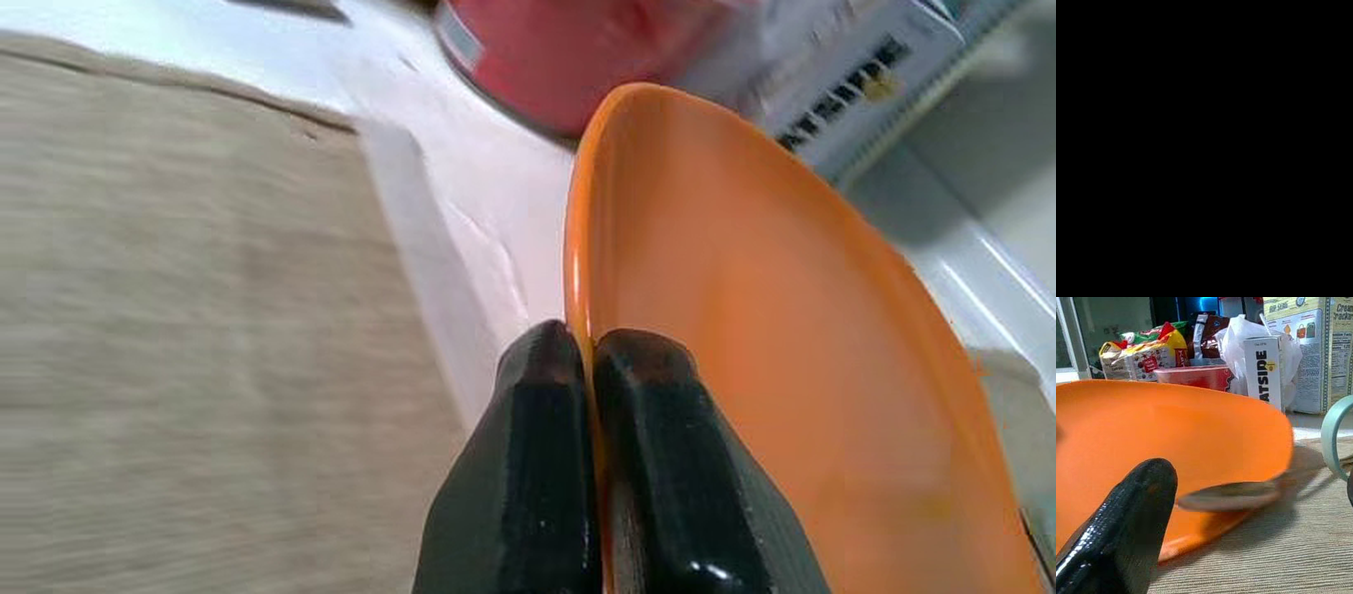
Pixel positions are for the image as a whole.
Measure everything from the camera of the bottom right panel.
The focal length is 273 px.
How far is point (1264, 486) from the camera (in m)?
0.165
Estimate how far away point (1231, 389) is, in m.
0.397
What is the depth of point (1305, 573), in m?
0.118
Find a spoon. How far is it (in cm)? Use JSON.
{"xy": [1229, 495], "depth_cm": 15.4}
